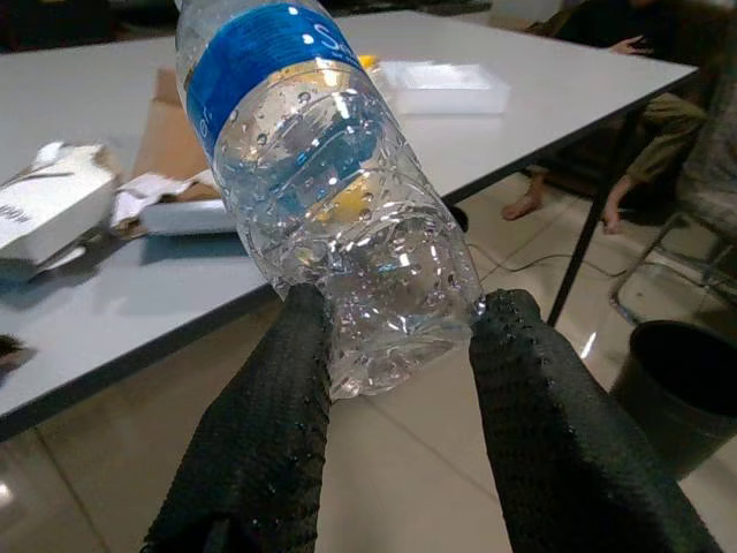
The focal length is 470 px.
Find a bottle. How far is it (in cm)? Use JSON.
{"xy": [331, 201], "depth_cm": 10.7}
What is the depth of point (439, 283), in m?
0.102
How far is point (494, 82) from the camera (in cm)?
54.9
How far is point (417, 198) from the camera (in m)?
0.112
